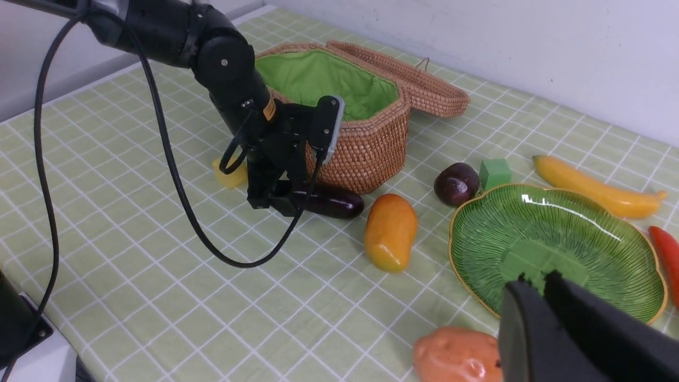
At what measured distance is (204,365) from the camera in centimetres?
52.4

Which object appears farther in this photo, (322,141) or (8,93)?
(8,93)

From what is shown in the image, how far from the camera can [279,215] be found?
2.260 feet

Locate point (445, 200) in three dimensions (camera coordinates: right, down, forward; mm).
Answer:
(136, 1, 687)

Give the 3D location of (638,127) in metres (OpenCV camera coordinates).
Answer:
(0.496, -0.124, 0.829)

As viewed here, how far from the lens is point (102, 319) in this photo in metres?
0.567

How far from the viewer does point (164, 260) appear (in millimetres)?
631

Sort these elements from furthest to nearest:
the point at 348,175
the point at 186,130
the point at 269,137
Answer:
the point at 186,130 > the point at 348,175 > the point at 269,137

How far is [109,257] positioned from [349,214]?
322 millimetres

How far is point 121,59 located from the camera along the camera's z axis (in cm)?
103.7

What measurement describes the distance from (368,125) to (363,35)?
1.838ft

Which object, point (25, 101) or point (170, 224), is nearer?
point (170, 224)

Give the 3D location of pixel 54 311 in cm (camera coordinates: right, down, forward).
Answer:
(-35.1, 13.3, 57.5)

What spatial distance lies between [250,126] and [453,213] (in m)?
0.332

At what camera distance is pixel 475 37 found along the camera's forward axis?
36.55 inches

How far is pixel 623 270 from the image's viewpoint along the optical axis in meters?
0.602

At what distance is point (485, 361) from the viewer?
46.8 centimetres

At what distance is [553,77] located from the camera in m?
0.875

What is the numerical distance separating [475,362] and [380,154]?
0.313 meters

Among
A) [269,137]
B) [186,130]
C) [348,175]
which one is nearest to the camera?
[269,137]

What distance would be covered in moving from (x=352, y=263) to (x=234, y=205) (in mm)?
203

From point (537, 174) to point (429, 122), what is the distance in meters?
0.208

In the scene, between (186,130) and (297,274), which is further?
(186,130)
